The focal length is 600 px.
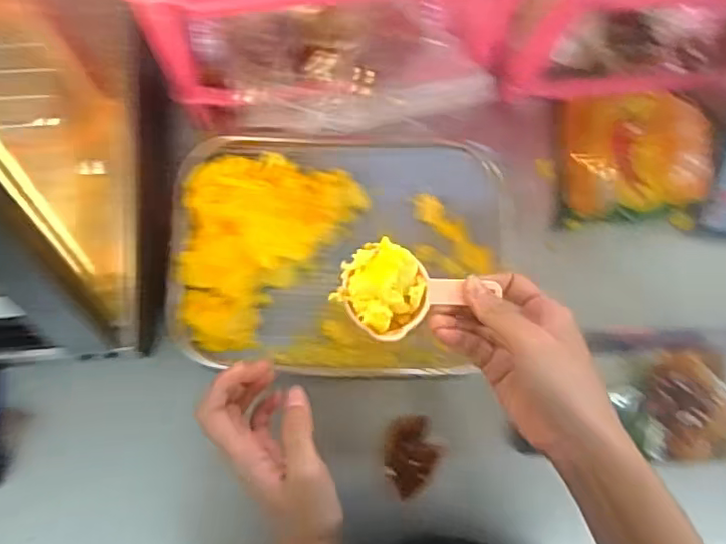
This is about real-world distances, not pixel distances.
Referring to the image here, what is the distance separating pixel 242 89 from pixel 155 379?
33.9cm

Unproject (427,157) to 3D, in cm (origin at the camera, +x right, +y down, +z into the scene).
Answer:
(6.2, -11.1, 58.6)

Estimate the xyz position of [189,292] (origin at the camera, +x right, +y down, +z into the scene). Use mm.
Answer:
(-152, 18, 515)

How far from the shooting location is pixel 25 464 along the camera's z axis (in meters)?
0.544

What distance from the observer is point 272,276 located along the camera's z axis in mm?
532

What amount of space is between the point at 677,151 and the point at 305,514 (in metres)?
0.460

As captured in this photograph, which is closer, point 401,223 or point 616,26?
point 401,223

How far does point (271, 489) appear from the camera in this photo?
1.169 feet

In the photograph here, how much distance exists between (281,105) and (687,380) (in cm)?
41.7

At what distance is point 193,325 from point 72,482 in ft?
0.782

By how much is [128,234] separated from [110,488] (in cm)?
31.9

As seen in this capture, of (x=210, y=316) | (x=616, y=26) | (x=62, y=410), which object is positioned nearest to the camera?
(x=210, y=316)

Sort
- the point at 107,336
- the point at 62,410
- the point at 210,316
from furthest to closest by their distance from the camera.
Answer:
the point at 62,410 > the point at 210,316 > the point at 107,336

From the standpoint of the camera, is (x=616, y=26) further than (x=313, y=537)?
Yes

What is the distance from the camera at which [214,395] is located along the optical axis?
0.378m

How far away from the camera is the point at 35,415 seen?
1.825ft

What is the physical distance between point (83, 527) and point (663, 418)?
557mm

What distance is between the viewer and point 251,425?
43.1cm

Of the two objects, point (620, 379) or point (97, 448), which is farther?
point (97, 448)

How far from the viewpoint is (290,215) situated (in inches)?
20.95

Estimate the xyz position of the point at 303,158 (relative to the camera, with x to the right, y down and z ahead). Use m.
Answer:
(-0.057, -0.109, 0.570)

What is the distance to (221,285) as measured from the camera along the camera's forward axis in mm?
522

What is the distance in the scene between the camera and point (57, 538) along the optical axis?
22.38 inches
